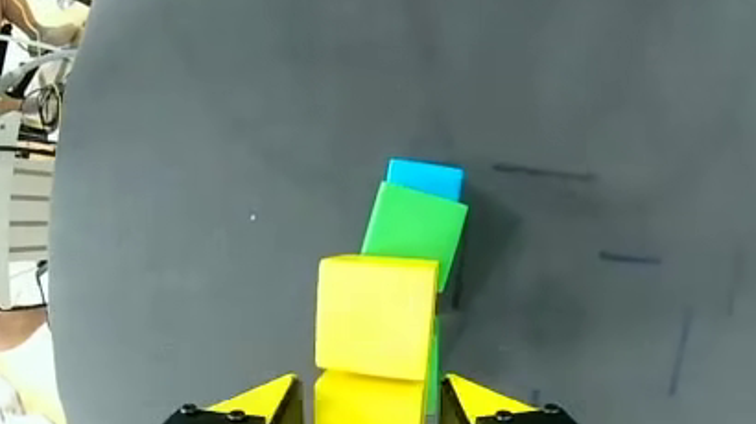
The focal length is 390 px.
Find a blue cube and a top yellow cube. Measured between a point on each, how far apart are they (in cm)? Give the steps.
Blue cube: pixel (436, 179), depth ≈ 15.2 cm
Top yellow cube: pixel (375, 306), depth ≈ 9.8 cm
Offset across the image ≈ 4.7 cm
Depth offset = 15.2 − 9.8 = 5.4 cm
Total distance = √(offset across the image² + depth offset²) = √(4.7² + 5.4²) = 7.2 cm
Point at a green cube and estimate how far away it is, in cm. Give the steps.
Position in the image: (412, 223)
Edge pixels: (370, 223), (456, 248)
Apparent span = √((456 − 370)² + (248 − 223)²) = 90 px
Physical span ≈ 2.9 cm
Depth = focal length × physical span ÷ apparent span = 390 × 2.9 ÷ 90 = 12.6 cm
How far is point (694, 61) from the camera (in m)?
0.149
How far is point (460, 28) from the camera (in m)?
0.176
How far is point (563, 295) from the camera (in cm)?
17.1
